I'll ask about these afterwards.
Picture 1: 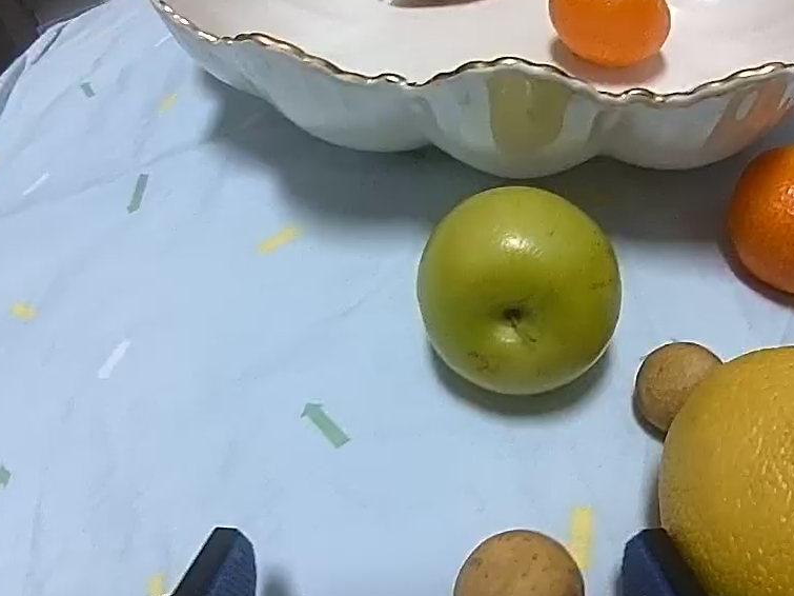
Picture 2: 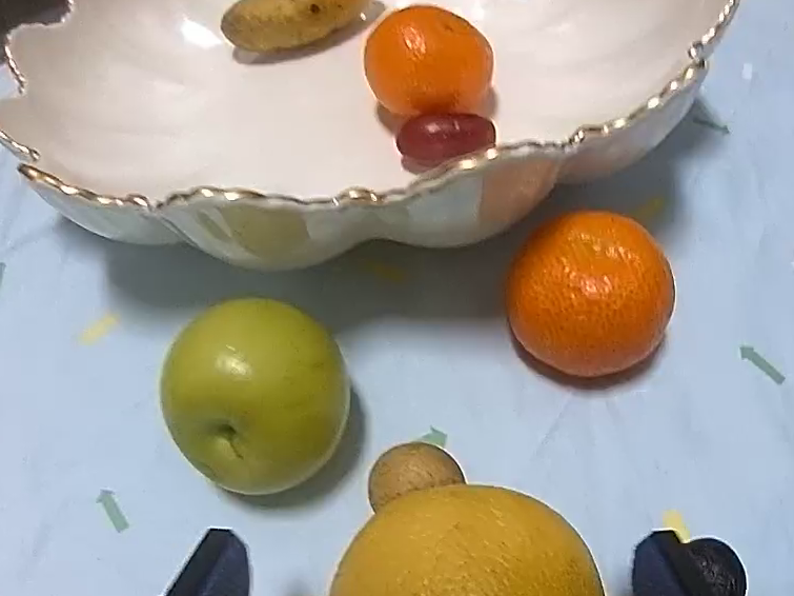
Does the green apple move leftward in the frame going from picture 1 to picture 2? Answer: Yes
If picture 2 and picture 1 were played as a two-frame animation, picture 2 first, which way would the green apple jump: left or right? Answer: Right
